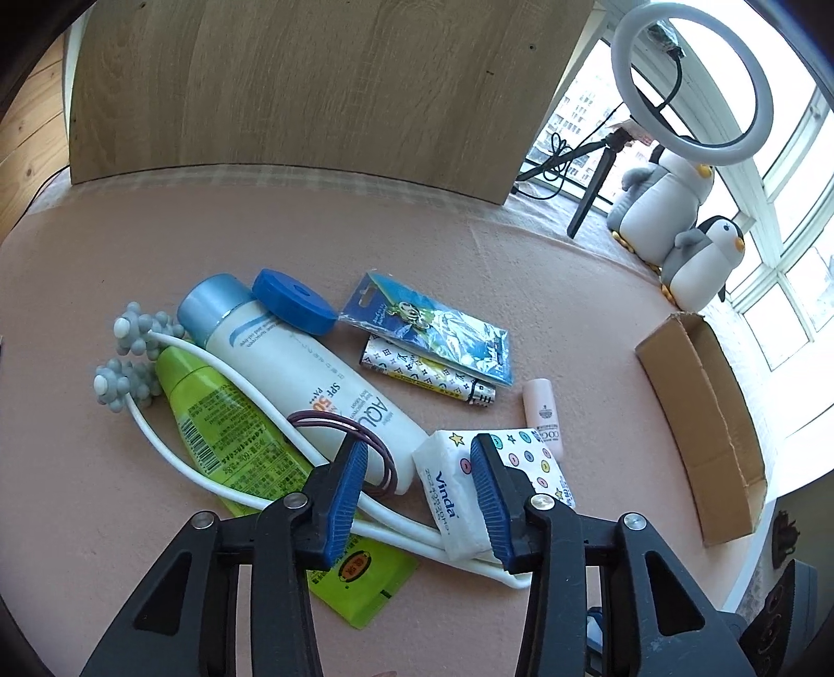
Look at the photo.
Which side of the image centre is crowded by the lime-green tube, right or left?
Left
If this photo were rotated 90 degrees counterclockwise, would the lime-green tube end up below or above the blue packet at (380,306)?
Below
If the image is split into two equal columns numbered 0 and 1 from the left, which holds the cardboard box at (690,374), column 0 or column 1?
Column 1
